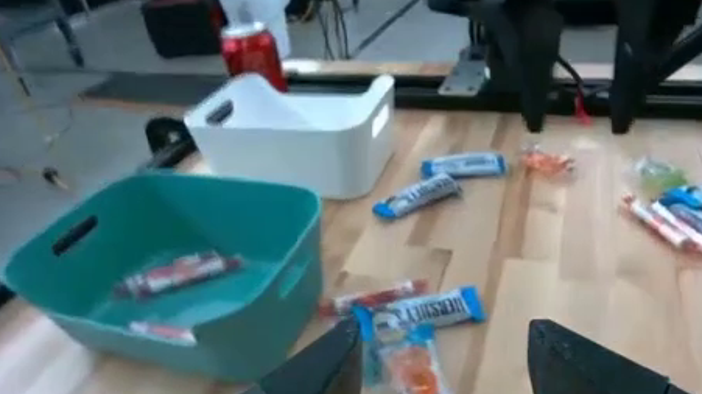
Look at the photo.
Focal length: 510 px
Input: how far forward must the claw go to be level with the teal tray at 159,217
(in inches) Number only.
Output: 12.8
Input: what sideways move puts the gripper in line with the teal tray at 159,217? (in inches)
Output: left 8.8
